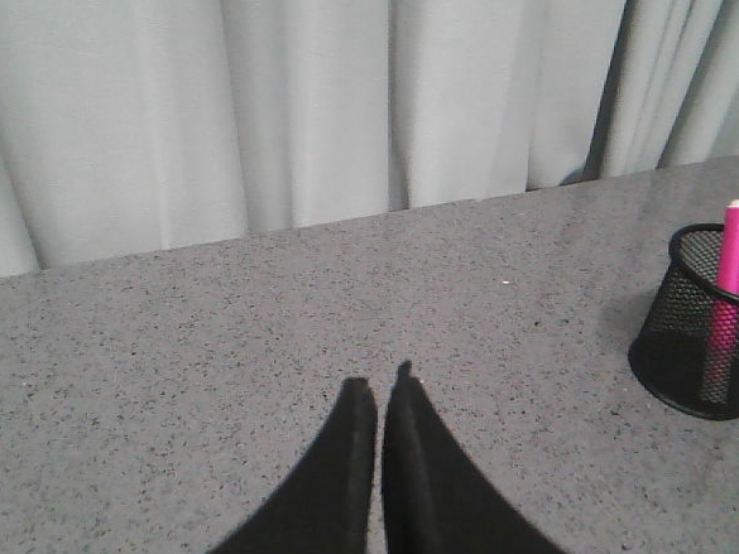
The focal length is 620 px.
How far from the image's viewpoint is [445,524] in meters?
0.070

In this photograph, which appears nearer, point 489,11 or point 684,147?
point 489,11

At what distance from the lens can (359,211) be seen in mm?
567

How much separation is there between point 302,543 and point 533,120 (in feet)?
1.992

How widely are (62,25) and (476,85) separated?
313 mm

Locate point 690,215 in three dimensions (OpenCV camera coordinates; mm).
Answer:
(305, -59, 589)

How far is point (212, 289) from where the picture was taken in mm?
468

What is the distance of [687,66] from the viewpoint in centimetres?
63.4

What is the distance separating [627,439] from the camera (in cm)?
38.0

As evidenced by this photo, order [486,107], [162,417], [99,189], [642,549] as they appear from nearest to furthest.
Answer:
[642,549], [162,417], [99,189], [486,107]

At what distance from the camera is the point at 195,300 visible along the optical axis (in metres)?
0.456

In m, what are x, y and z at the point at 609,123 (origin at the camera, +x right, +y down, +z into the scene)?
(0.258, -0.166, 0.661)

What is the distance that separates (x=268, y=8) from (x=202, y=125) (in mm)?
96

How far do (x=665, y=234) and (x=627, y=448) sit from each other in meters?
0.262

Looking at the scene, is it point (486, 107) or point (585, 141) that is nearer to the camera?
point (486, 107)

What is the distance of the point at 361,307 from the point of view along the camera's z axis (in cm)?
46.4

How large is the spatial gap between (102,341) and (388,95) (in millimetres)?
297

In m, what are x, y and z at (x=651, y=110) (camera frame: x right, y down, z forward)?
(0.295, -0.175, 0.644)

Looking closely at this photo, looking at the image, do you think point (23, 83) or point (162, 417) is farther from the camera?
point (23, 83)

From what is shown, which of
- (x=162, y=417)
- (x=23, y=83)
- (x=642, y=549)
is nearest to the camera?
(x=642, y=549)

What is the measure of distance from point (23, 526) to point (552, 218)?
462 mm

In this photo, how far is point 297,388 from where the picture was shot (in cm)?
39.9

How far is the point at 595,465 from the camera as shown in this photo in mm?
366
